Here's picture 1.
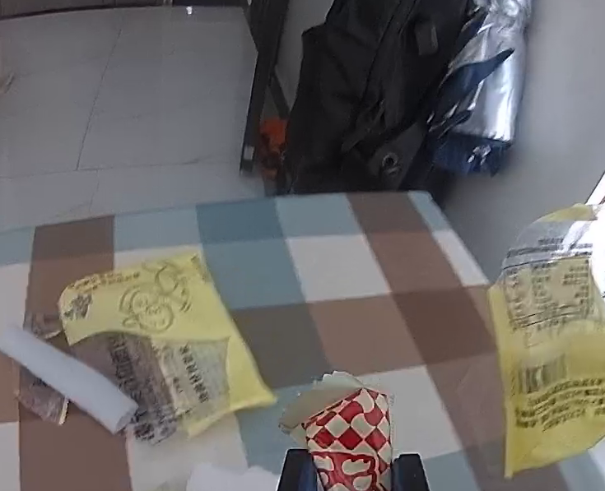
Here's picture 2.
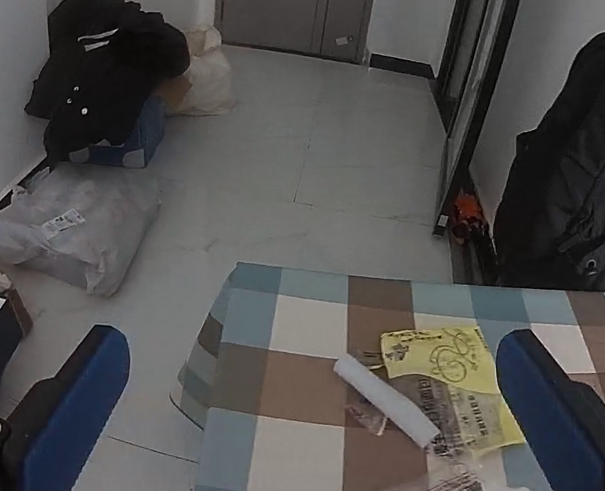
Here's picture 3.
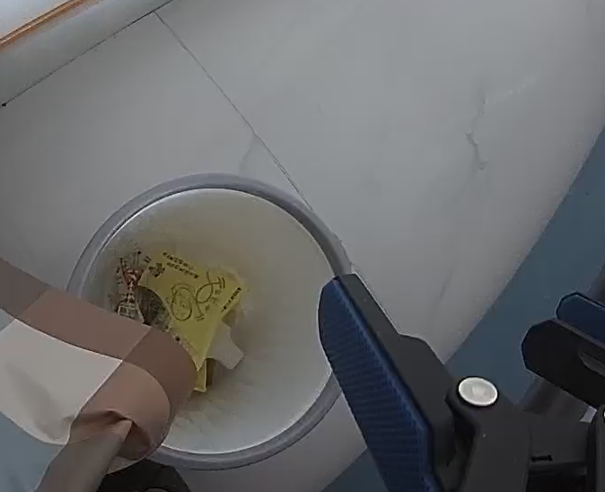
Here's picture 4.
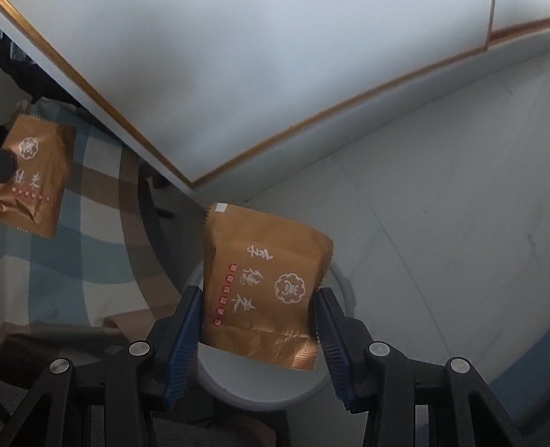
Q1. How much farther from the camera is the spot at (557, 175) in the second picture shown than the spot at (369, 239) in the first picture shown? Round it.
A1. 0.11 m

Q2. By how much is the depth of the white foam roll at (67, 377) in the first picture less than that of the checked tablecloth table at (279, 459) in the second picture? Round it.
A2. 0.04 m

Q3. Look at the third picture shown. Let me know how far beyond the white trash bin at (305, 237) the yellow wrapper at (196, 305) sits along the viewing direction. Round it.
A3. 0.12 m

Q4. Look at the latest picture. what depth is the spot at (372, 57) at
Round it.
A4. 0.39 m

